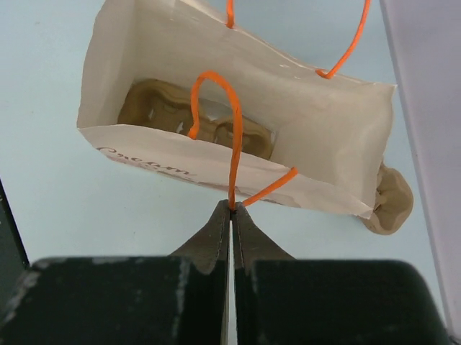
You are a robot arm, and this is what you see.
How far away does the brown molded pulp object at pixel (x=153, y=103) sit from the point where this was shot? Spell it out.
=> Thirty-nine centimetres
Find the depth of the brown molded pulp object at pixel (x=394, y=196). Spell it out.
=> Fifty-two centimetres
